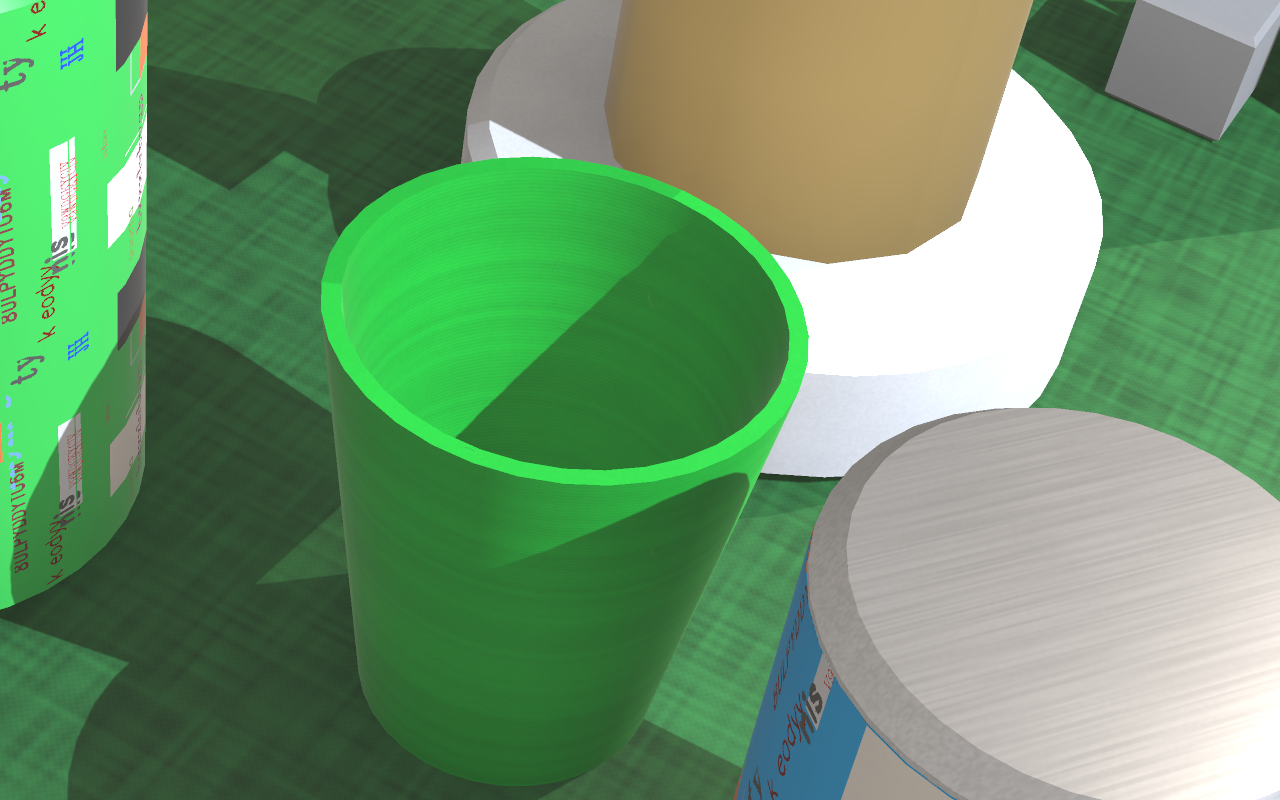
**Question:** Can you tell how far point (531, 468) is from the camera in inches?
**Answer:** The camera is 12.6 inches from point (531, 468).

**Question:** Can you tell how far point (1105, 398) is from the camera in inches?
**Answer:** The camera is 19.0 inches from point (1105, 398).

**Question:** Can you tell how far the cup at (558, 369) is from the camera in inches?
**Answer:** The camera is 15.5 inches from the cup at (558, 369).

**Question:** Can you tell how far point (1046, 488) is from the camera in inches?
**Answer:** The camera is 11.7 inches from point (1046, 488).

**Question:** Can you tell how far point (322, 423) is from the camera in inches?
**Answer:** The camera is 17.4 inches from point (322, 423).

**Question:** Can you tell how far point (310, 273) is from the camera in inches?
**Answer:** The camera is 18.6 inches from point (310, 273).

